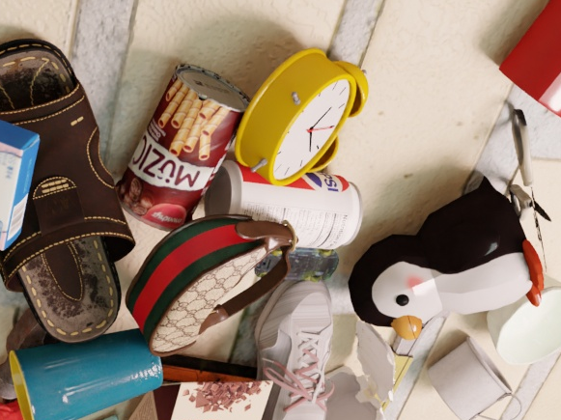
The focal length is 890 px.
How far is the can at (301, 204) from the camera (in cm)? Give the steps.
Opposite edges: (203, 197), (361, 219)
True size ~ 14.5 cm
Apparent size = sqrt((361 - 203)**2 + (219 - 197)**2) = 160 px
Depth = focal length * true size / apparent size = 890 * 14.5 / 160 = 80.7 cm
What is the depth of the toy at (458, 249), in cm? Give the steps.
Opposite edges: (354, 312), (520, 215)
True size ~ 19.6 cm
Apparent size = sqrt((520 - 354)**2 + (312 - 215)**2) = 192 px
Depth = focal length * true size / apparent size = 890 * 19.6 / 192 = 90.9 cm
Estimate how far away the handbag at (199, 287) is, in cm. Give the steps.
Opposite edges: (138, 329), (290, 226)
True size ~ 16.0 cm
Apparent size = sqrt((290 - 138)**2 + (329 - 226)**2) = 184 px
Depth = focal length * true size / apparent size = 890 * 16.0 / 184 = 77.4 cm
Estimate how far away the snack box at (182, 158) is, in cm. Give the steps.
Opposite edges: (218, 75), (144, 223)
True size ~ 13.6 cm
Apparent size = sqrt((218 - 144)**2 + (223 - 75)**2) = 165 px
Depth = focal length * true size / apparent size = 890 * 13.6 / 165 = 73.4 cm
